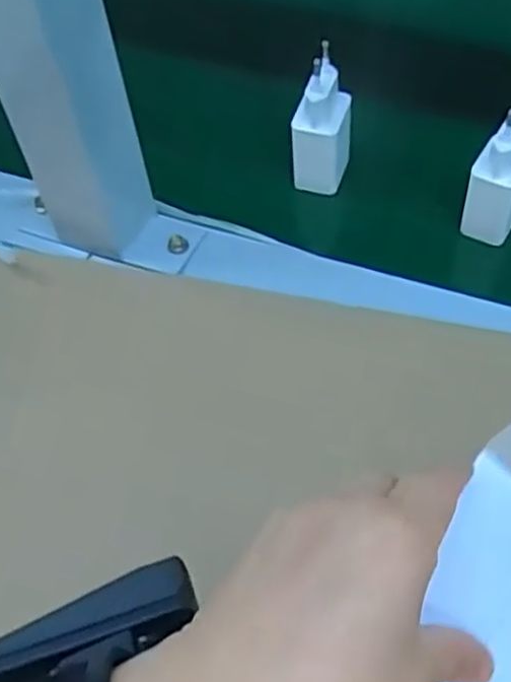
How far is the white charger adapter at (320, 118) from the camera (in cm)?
44.4
